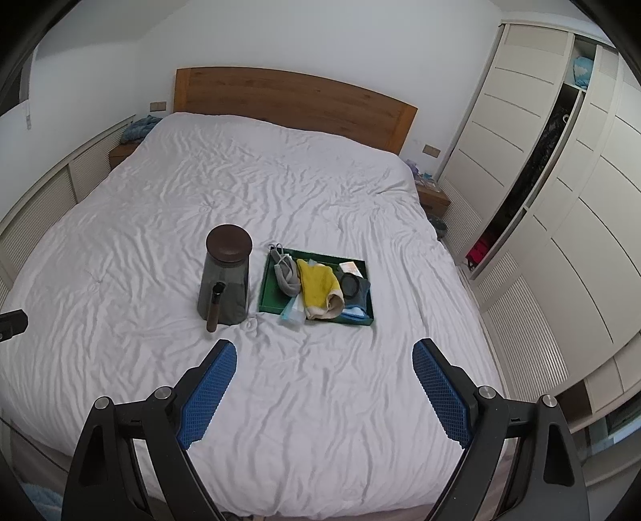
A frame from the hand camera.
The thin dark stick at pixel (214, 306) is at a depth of 445 millimetres.
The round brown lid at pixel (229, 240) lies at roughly 428 millimetres from the camera.
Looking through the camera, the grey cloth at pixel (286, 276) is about 629 millimetres away.
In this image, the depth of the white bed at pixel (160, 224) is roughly 676 millimetres.
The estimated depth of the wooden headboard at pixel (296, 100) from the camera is 1423 millimetres.
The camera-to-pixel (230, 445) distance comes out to 350 millimetres.
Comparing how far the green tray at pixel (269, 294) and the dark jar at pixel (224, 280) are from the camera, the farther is the green tray.
